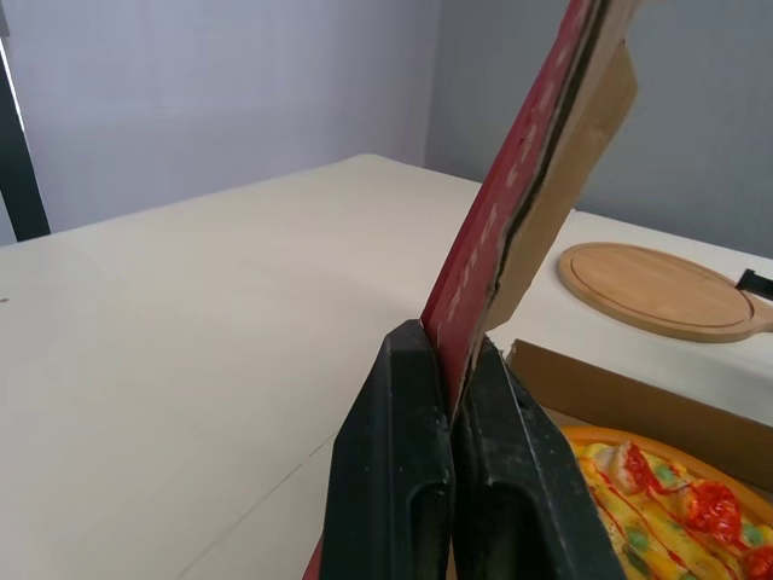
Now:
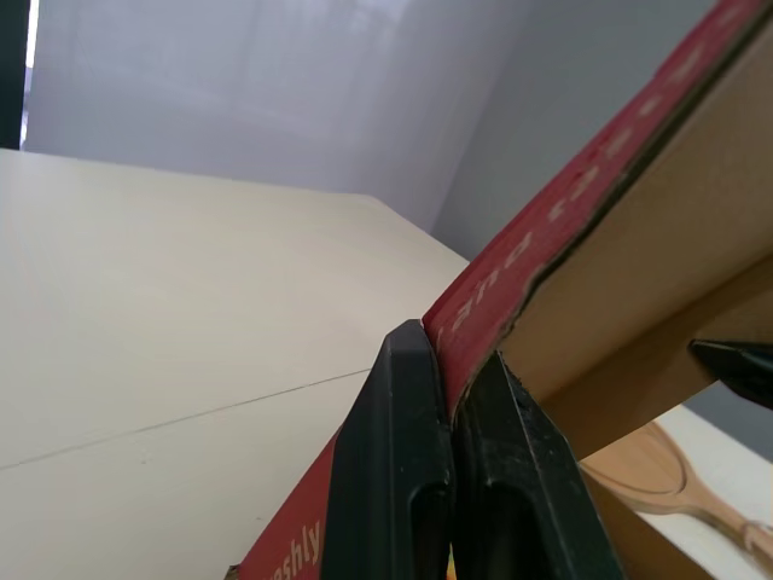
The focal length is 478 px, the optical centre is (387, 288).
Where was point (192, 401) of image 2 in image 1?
[349, 378]
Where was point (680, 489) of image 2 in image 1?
[752, 314]
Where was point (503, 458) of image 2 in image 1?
on the gripper
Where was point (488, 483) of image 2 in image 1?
on the gripper
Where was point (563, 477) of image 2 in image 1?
on the gripper
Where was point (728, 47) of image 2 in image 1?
on the gripper
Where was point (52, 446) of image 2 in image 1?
[278, 447]
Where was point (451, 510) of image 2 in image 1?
on the gripper
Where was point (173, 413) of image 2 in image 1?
[342, 393]
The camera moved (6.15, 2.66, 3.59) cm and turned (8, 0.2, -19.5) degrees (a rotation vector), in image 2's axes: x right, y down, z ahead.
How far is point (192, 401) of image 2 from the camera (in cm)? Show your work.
In image 1: (349, 378)
Lens distortion: small
Corrected for the turn = (349, 378) rotated by (-8, -0.2, 19.5) degrees = (306, 429)
Disparity in x = 306 - 192 = 114 px
Pixels from centre = 306 - 387 = -81 px
Depth = (focal length × move right - pixels from centre × move ahead) / disparity = (478 × 6.15 - (-81) × 3.59) / 114 = (2939.7 - (-290.79)) / 114 = 3230.49 / 114 = 28.3 cm
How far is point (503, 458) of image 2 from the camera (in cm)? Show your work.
In image 1: it moves with the camera, so can't triangulate
Depth ≈ 5.9 cm
